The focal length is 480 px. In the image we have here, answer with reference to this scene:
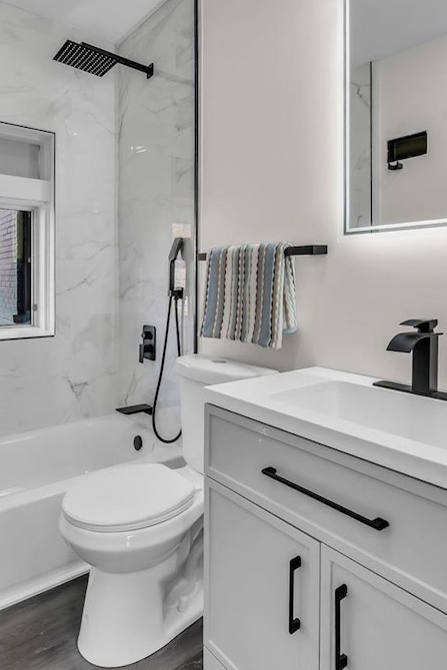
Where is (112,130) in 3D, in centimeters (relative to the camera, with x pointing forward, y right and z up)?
(278, -68, 126)

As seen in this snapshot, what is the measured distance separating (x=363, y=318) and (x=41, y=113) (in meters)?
2.09

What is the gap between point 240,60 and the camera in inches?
74.0

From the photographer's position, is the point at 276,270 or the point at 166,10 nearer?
the point at 276,270

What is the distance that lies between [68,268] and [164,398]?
941 millimetres

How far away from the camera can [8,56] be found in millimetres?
2337

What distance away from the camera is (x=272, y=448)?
1.15m

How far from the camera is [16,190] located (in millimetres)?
2518

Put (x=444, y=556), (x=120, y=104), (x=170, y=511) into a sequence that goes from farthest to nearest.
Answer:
(x=120, y=104)
(x=170, y=511)
(x=444, y=556)

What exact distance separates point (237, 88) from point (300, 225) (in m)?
0.70

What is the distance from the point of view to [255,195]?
188 cm

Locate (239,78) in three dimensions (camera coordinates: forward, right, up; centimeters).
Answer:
(189, 7, 107)

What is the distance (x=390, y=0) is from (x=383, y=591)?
1.56 m

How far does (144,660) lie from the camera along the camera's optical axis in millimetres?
1631

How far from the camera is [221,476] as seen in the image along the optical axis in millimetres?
1321

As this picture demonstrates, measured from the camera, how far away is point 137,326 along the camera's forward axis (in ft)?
8.95

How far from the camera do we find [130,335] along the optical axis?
280 cm

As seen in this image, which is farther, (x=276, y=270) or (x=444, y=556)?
(x=276, y=270)

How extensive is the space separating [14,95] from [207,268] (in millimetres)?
1509

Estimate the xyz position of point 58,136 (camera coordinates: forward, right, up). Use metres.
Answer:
(2.57, -0.94, 1.13)

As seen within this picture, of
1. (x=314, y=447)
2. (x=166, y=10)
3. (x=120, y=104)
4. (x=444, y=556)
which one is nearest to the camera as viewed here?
(x=444, y=556)

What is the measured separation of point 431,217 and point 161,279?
147 centimetres

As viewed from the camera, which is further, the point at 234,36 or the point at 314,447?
the point at 234,36
